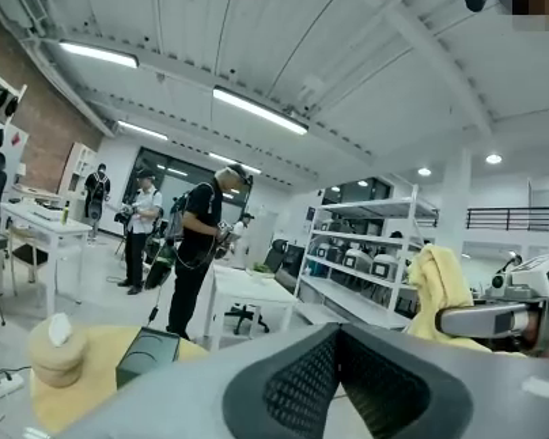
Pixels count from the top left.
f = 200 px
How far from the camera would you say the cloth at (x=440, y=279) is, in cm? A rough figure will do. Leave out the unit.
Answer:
15
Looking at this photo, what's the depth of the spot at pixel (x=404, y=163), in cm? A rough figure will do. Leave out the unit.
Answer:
252
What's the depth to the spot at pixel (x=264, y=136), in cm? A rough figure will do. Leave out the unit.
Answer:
401
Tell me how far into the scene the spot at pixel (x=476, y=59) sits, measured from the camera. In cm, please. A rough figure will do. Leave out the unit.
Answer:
89
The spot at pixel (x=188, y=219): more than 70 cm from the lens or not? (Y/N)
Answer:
Y
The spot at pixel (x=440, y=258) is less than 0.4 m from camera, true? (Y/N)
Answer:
Y
